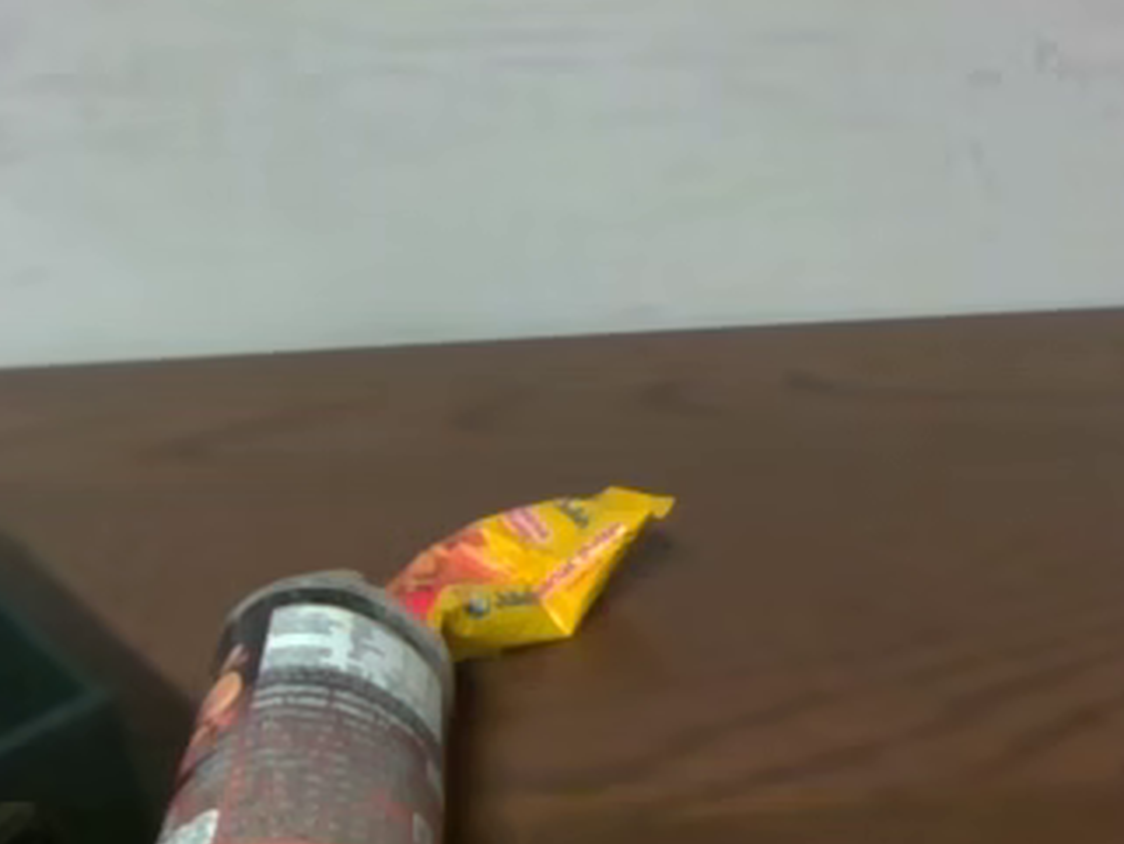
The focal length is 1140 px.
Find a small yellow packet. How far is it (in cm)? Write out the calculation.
Pixel: (505, 583)
Edge pixels: (522, 510), (554, 639)
Size in the image = √((554 - 522)² + (639 - 510)²) = 133 px
True size ≈ 4.7 cm
Depth = focal length × true size / size in the image = 1140 × 4.7 / 133 = 40.3 cm
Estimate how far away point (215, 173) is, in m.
0.549
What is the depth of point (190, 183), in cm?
55.1
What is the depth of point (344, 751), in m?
0.256
